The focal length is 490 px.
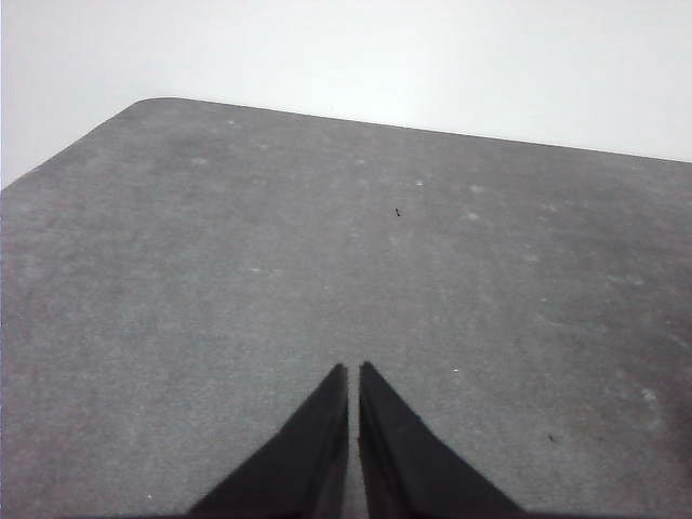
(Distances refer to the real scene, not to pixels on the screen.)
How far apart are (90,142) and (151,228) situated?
20.6cm

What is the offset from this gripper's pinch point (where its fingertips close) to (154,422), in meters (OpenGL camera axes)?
(-0.101, -0.051, -0.123)

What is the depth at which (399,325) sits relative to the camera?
0.332 meters

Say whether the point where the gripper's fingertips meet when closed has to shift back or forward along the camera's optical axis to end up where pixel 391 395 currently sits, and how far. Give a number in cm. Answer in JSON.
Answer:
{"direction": "back", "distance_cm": 2.0}

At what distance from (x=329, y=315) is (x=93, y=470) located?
161 mm

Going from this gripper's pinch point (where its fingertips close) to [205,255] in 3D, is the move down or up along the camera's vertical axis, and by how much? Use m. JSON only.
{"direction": "up", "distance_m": 0.033}

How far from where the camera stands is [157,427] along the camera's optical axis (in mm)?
244

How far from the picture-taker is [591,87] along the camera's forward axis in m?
0.672

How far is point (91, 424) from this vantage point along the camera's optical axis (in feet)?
0.789

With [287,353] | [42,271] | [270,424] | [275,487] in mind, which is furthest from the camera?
[42,271]

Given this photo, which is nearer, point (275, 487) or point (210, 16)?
point (275, 487)

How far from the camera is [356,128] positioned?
68.1 cm

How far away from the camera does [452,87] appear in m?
0.676

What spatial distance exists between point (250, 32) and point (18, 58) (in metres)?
0.323

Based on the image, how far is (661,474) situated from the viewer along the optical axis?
0.255m

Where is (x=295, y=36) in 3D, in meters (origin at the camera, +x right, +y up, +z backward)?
(-0.077, 0.294, -0.648)

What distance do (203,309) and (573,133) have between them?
60.3cm

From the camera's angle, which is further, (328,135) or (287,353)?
(328,135)

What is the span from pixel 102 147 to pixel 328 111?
0.305 metres

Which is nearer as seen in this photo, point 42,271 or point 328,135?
point 42,271

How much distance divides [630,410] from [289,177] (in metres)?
0.367

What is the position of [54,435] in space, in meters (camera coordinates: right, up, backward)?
(-0.142, -0.083, -0.234)

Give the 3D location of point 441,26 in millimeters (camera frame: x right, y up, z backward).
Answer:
(113, 302, -636)

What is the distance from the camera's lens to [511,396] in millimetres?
290

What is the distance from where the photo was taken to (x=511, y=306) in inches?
14.47

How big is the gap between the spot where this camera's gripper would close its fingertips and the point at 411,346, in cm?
19.9

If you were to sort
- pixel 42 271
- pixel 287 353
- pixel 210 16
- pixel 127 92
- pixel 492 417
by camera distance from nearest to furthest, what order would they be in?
pixel 492 417 < pixel 287 353 < pixel 42 271 < pixel 210 16 < pixel 127 92
